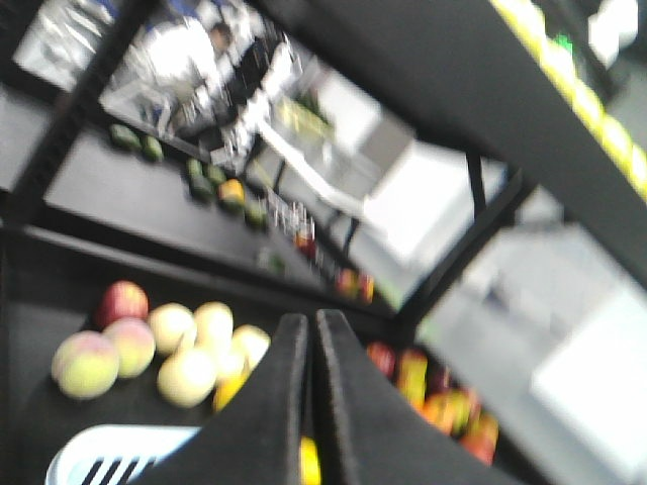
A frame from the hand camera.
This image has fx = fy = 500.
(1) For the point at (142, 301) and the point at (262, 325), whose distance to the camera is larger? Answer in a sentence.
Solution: Of the point at (142, 301) and the point at (262, 325), the one with the larger depth is the point at (262, 325).
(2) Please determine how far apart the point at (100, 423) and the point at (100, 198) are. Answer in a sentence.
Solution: From the point at (100, 423) to the point at (100, 198) it is 65.3 cm.
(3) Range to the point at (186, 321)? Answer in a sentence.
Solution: Seen from the camera, the point at (186, 321) lies at a depth of 80.6 cm.
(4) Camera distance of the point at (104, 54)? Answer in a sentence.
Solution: From where the picture was taken, the point at (104, 54) is about 69.7 cm away.
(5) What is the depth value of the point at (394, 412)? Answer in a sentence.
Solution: Along the camera's viewing axis, the point at (394, 412) is 7.9 cm out.
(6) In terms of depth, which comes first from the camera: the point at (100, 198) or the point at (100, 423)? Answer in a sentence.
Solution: From the camera's viewpoint, the closer of the point at (100, 198) and the point at (100, 423) is the point at (100, 423).
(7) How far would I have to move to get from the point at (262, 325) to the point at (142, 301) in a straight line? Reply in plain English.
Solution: Straight-line distance, the point at (262, 325) to the point at (142, 301): 36.0 cm.
